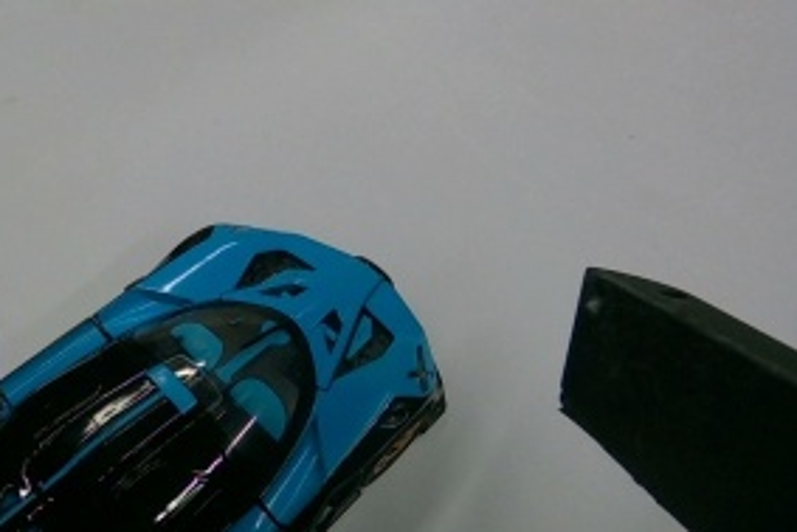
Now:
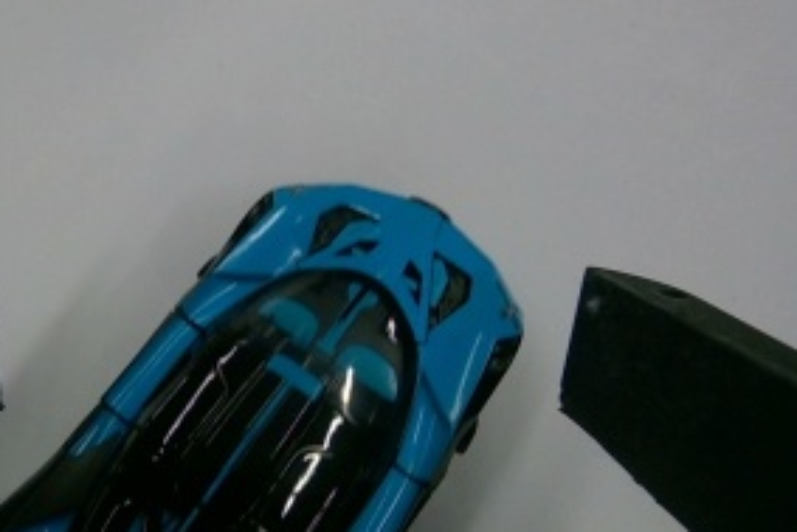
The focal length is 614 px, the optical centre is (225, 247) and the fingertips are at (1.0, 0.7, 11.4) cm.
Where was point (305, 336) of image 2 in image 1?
[207, 361]
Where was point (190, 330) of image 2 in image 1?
[99, 337]
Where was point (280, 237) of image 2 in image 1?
[211, 268]
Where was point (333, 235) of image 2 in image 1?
[267, 275]
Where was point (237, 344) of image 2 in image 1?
[139, 357]
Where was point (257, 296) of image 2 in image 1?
[172, 317]
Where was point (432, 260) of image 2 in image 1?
[359, 315]
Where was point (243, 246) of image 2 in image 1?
[172, 269]
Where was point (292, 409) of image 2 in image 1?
[158, 419]
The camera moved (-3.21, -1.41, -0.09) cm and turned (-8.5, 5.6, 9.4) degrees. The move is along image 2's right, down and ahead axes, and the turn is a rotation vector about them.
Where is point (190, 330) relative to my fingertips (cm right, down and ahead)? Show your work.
Match in image 1: (99, 337)
Lens distortion: small
With the camera's turn undone = (99, 337) rotated by (8.5, -5.6, -9.4) degrees = (47, 271)
Parallax in x = 47 - 190 = -143 px
Pixels from centre = 47 - 225 = -178 px
Depth = (focal length * move right - pixels from centre * move ahead) / parallax = (614 * (-3.21) - (-178) * (-0.09)) / (-143) = (-1970.94 - 16.02) / (-143) = -1986.96 / (-143) = 13.9 cm
Right of the camera = (x - centre x) * depth / focal length = (190 - 225) * 13.9 / 614 = -0.8 cm
Down from the camera = (y - centre y) * depth / focal length = (330 - 247) * 13.9 / 614 = 1.9 cm
From the fingertips = (right, down, depth) - fingertips = (-0.8, 1.9, 13.9) - (1.0, 0.7, 11.4) = (-1.8, 1.2, 2.5) cm
Between the fingers? no
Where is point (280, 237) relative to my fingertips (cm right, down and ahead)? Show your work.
Match in image 1: (211, 268)
Lens distortion: small
With the camera's turn undone = (211, 268) rotated by (8.5, -5.6, -9.4) degrees = (147, 184)
Parallax in x = 147 - 280 = -133 px
Pixels from centre = 147 - 225 = -78 px
Depth = (focal length * move right - pixels from centre * move ahead) / parallax = (614 * (-3.21) - (-78) * (-0.09)) / (-133) = (-1970.94 - 7.02) / (-133) = -1977.96 / (-133) = 14.9 cm
Right of the camera = (x - centre x) * depth / focal length = (280 - 225) * 14.9 / 614 = 1.3 cm
Down from the camera = (y - centre y) * depth / focal length = (237 - 247) * 14.9 / 614 = -0.2 cm
From the fingertips = (right, down, depth) - fingertips = (1.3, -0.2, 14.9) - (1.0, 0.7, 11.4) = (0.3, -0.9, 3.5) cm
Between the fingers? no
